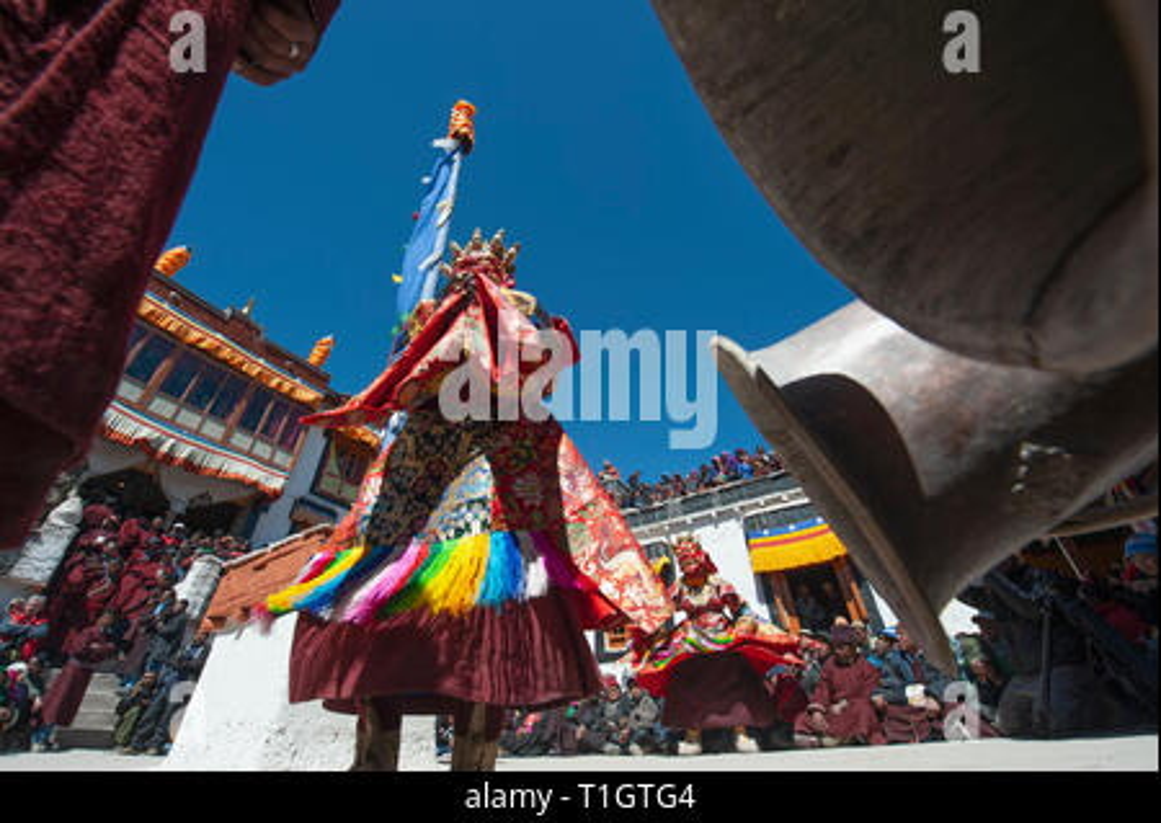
Q1. How far off is the colorful silk costume at 468,530 from whoever took this picture? (in centimeters) Don't use digits.
A1. One hundred seventy-three centimetres

Q2. Kindly provide the distance between the surface at 878,9 and the colorful silk costume at 468,530. (in centimeters) Don't use digits.
A2. One hundred fifty-two centimetres

Q3. How far away from the viewer does the surface at 494,429 sit? (in centimeters) Don't use digits.
A3. One hundred ninety-five centimetres

Q4. Where along the depth axis is the person wearing hat at 842,700, counting from the camera? (in centimeters) Don't use digits.
A4. Three hundred ninety-nine centimetres

Q5. Which is closest to the camera between the rainbow colored tassel at 429,576 and the surface at 878,9?
A5. The surface at 878,9

Q6. distance from camera to the surface at 32,228? (in centimeters) Don't use digits.
A6. Eighty-eight centimetres

Q7. Report the depth value at the surface at 855,81. (in centimeters) Don't use digits.
A7. Ninety-three centimetres

